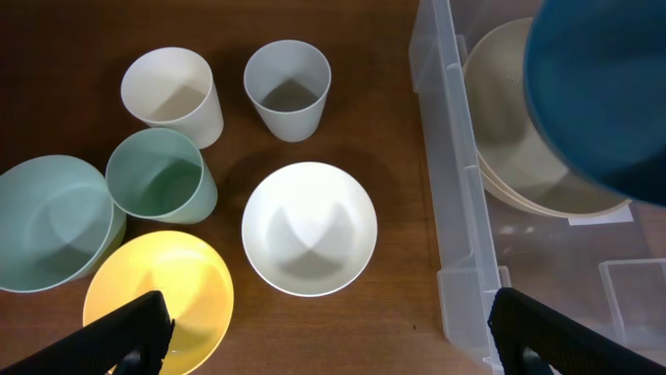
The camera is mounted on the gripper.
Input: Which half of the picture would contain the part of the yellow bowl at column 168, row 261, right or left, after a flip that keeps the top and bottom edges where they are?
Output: right
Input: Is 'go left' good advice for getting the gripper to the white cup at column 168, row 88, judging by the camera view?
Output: yes
